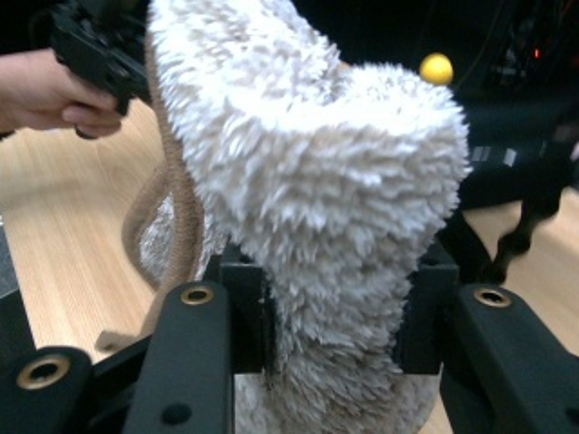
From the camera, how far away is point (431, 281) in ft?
0.251

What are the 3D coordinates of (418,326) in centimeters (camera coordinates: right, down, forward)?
(2.6, 2.2, 7.9)

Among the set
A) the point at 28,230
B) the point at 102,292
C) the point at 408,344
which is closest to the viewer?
the point at 408,344

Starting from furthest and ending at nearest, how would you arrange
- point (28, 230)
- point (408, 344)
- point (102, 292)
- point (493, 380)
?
point (28, 230) → point (102, 292) → point (408, 344) → point (493, 380)

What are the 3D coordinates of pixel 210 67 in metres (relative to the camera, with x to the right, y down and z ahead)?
(-0.016, -0.030, 0.078)

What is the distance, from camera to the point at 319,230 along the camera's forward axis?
6.9cm

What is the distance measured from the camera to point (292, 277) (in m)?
0.075

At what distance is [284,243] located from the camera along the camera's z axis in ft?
0.235

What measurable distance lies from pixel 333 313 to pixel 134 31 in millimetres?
293

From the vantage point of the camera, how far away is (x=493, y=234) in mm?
431

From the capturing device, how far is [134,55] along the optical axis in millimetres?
284

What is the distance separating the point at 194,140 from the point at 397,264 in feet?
0.149

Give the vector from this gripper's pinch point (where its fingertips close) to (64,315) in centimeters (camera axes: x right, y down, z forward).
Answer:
(-18.8, 7.3, 19.9)

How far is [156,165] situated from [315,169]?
43.7cm

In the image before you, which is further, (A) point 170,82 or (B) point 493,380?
(A) point 170,82

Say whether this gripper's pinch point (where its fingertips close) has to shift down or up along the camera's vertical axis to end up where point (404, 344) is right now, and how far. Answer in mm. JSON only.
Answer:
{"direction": "down", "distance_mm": 20}

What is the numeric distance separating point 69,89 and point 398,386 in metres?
0.328

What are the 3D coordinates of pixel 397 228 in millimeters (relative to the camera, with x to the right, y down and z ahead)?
(19, 2, 70)

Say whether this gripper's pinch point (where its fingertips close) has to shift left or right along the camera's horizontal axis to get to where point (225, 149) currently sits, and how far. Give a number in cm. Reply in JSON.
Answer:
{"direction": "left", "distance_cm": 1.8}

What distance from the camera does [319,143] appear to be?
0.066 meters

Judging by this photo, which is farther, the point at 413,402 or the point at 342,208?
the point at 413,402

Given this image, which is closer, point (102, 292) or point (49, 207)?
point (102, 292)

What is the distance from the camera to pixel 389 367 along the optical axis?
0.084 metres

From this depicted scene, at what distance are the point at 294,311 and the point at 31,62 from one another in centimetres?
34.0

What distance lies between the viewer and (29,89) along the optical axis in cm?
31.2

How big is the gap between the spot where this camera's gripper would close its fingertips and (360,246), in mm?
43
